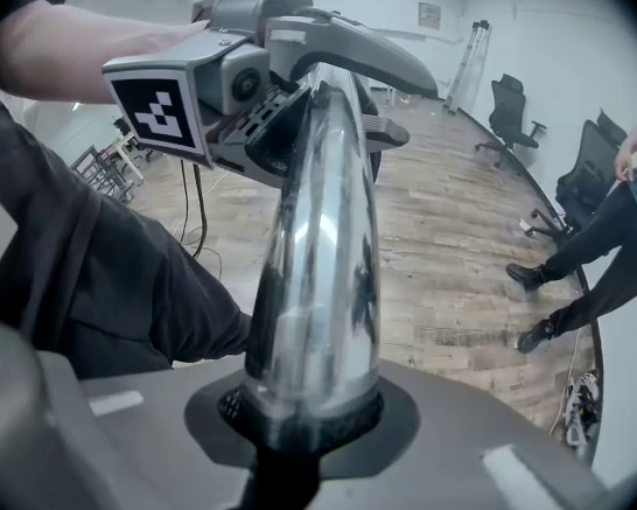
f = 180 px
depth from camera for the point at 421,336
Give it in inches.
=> 27.9 inches
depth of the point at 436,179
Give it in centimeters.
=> 128.8 centimeters
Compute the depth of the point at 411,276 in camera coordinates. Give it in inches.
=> 34.3 inches
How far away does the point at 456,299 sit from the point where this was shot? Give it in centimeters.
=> 77.8 centimeters
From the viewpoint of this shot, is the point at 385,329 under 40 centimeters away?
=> no
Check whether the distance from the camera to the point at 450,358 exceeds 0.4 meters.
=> yes
